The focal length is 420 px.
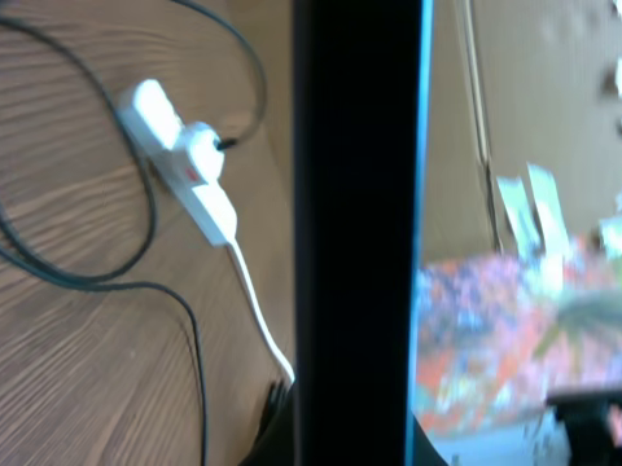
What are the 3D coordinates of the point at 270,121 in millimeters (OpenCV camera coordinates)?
(-84, -236, 901)

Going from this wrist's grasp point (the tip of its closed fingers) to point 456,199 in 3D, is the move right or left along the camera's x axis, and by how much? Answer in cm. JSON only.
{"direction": "right", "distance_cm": 31.6}

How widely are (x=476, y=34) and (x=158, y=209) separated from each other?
683mm

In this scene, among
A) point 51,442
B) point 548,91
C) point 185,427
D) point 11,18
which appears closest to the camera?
point 51,442

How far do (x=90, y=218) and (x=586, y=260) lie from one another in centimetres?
101.7

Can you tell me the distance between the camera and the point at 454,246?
0.954 meters

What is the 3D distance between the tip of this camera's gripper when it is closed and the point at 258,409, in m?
0.519

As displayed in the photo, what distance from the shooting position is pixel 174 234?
0.462 metres

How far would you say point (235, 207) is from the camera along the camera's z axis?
2.099 feet

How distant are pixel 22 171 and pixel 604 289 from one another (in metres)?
1.139

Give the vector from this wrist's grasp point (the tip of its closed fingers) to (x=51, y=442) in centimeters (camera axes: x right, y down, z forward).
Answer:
(-16.7, 9.4, 17.7)

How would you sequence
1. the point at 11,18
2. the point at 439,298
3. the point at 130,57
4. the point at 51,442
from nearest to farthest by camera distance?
the point at 51,442 < the point at 11,18 < the point at 130,57 < the point at 439,298

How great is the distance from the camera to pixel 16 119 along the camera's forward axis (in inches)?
11.85

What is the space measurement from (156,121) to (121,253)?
0.134m

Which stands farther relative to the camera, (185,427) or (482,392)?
(482,392)

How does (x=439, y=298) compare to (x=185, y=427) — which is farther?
(x=439, y=298)

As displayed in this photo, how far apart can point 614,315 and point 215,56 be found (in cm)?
108.1

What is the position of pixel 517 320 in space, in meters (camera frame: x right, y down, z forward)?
(0.522, 0.221, 1.015)

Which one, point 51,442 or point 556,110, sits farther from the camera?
point 556,110

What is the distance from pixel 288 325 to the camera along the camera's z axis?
75.7cm

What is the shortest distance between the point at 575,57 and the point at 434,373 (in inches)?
32.10

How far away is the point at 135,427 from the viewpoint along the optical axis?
0.074 m

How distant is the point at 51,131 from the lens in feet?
1.077

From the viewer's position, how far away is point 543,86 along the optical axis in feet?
2.627

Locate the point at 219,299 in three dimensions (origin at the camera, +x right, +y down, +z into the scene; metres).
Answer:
(-0.110, 0.082, 0.528)

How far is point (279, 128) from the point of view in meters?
0.906

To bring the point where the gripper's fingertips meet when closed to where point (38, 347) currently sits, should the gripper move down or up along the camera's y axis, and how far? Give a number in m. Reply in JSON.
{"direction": "down", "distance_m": 0.038}
